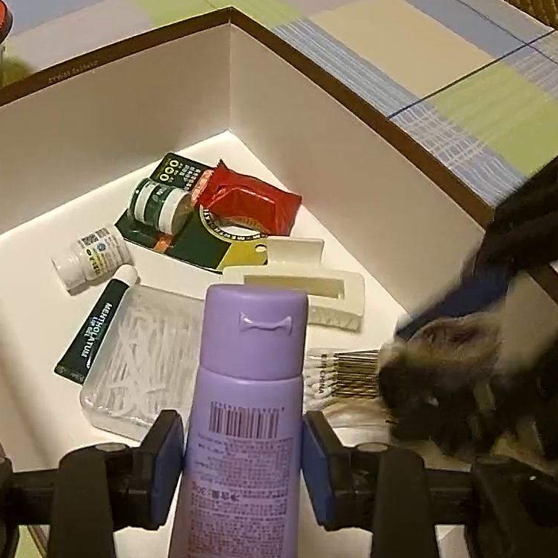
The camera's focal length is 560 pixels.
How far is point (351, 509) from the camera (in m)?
0.10
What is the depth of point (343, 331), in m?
0.34
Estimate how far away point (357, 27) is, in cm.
54.9
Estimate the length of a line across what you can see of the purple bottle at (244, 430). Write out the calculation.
True size ≈ 2.8 cm
Edges: (189, 428), (300, 433)
Size in the image = √((300 − 189)² + (433 − 428)²) = 111 px
